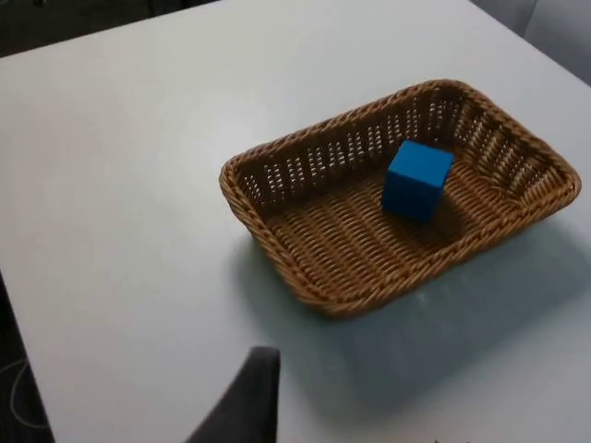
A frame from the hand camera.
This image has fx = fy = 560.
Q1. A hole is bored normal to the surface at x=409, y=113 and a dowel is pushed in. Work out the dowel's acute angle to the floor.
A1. 16°.

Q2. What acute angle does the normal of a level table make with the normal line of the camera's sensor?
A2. 41°.

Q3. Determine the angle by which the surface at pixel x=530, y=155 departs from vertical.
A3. 12°.

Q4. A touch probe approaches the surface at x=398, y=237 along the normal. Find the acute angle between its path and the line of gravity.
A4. 2°.

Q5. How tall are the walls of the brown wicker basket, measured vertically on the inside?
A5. 6.2 cm.

